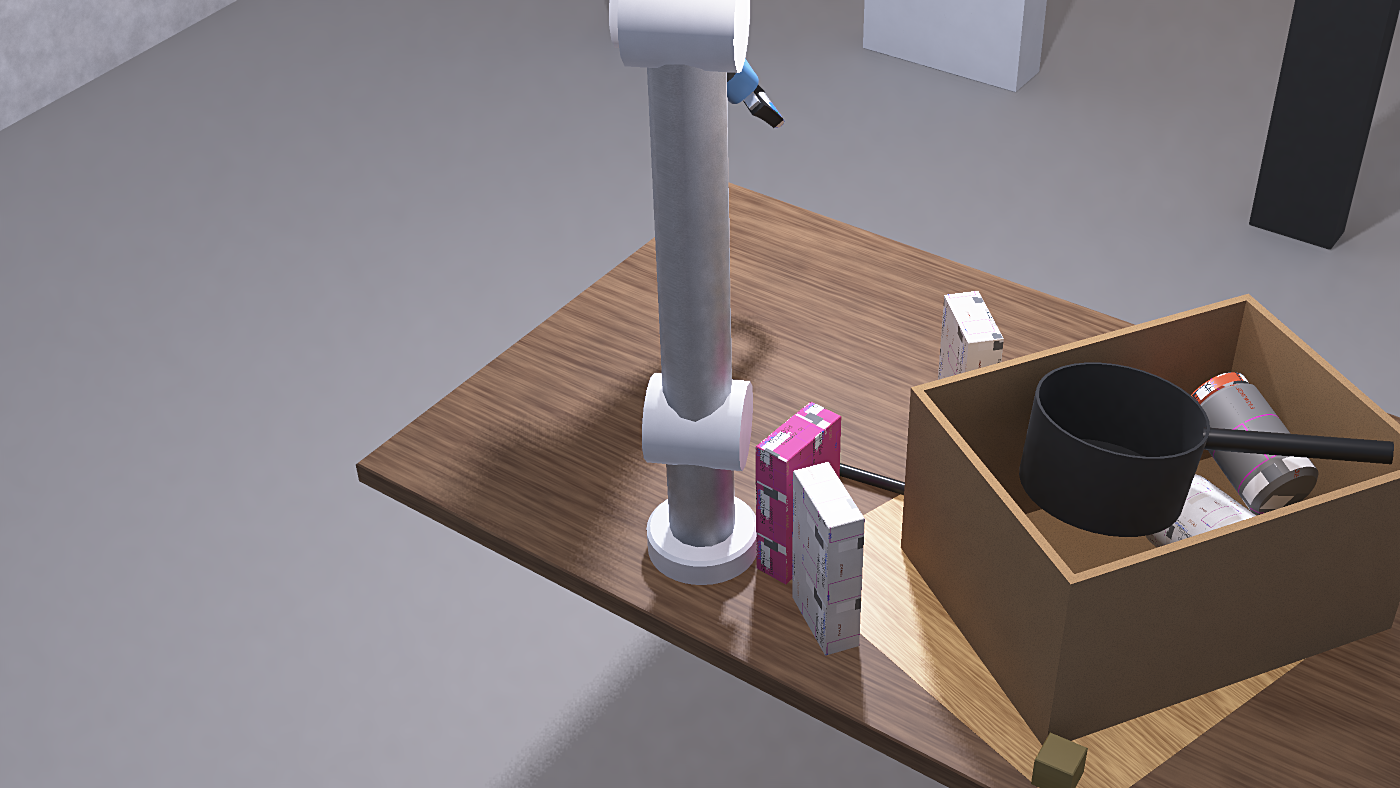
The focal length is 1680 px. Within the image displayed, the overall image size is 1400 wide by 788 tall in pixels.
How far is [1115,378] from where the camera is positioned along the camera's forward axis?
5.633 ft

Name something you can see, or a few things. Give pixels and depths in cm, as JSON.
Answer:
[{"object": "box", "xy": [827, 557], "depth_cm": 160.0}]

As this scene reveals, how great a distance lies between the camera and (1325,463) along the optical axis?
171.0cm

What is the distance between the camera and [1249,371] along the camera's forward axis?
5.886ft

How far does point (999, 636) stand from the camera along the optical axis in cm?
161.7

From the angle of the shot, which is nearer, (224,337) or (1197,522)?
(1197,522)

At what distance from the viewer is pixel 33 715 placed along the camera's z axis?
2738 millimetres

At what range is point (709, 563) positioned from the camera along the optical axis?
1747 mm

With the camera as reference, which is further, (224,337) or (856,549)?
(224,337)

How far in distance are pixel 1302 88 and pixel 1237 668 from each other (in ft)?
7.309

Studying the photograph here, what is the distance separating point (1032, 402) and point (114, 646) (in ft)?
5.897

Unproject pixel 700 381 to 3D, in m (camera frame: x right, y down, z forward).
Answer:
(0.000, -0.012, 1.629)

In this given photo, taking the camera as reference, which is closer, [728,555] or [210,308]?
[728,555]

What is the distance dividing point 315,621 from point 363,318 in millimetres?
894

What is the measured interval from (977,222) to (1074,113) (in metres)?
0.577

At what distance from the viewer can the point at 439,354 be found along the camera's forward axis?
136.91 inches

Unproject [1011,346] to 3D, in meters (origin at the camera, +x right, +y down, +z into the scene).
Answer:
(0.387, -0.059, 2.080)

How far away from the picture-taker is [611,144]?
4.135m
